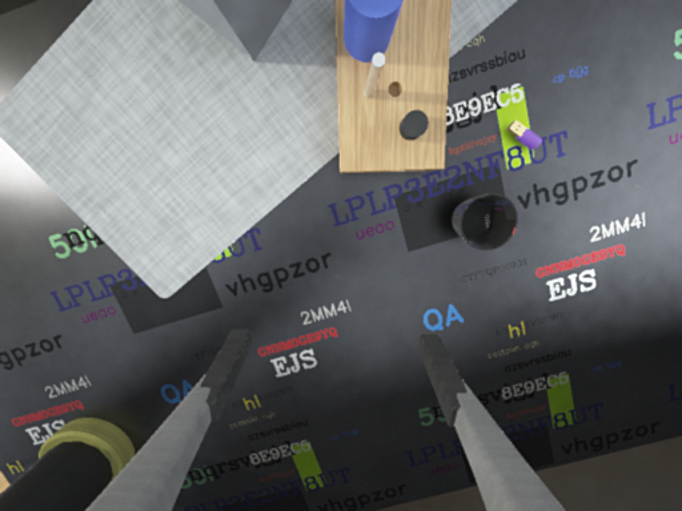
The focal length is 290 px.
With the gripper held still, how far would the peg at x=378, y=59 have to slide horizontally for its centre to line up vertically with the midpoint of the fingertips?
approx. 143 mm
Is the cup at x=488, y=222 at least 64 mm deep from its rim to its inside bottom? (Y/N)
N
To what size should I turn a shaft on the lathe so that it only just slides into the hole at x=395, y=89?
approx. 11 mm
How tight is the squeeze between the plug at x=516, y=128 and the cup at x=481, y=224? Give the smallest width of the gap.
approx. 55 mm
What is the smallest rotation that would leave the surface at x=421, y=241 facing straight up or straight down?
approx. 0 degrees
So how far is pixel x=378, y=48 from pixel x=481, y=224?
approx. 171 mm
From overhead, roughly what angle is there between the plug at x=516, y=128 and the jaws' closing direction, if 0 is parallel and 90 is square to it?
approx. 31 degrees
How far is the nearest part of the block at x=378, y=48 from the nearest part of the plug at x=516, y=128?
approx. 59 mm
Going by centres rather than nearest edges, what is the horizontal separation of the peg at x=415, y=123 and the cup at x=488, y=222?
approx. 100 mm
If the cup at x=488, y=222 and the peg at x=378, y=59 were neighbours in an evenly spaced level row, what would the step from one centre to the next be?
approx. 142 mm
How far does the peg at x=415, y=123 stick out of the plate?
approx. 16 mm
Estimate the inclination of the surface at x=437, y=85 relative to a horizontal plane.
approx. 0 degrees
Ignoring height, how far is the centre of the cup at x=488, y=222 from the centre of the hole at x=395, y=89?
approx. 131 mm
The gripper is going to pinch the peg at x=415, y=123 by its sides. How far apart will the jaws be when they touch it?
approx. 20 mm
